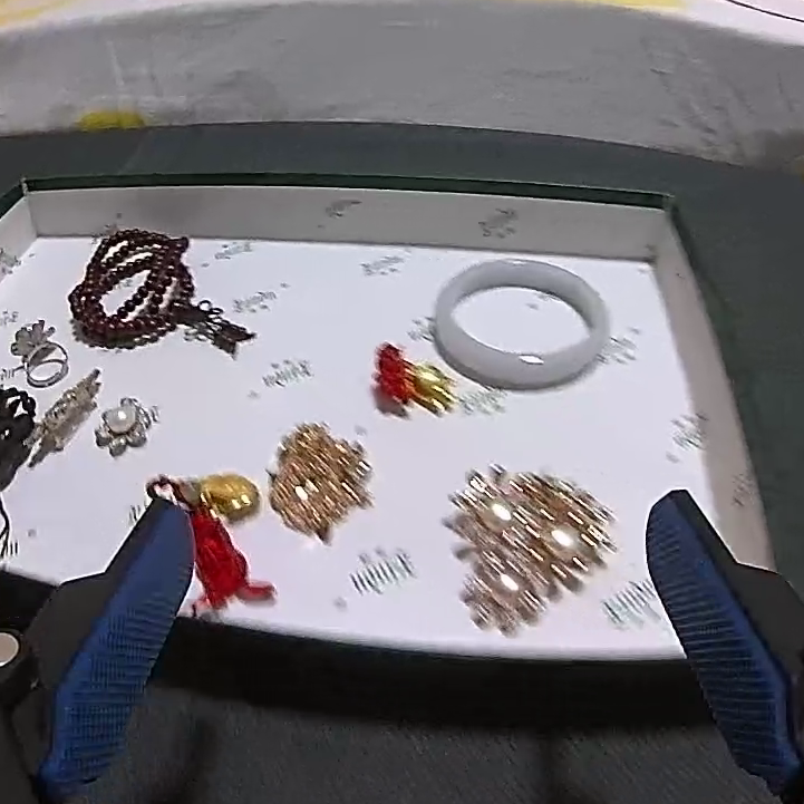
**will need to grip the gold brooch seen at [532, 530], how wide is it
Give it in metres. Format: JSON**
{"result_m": 0.043}

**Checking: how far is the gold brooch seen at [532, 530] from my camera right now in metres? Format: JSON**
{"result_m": 0.189}

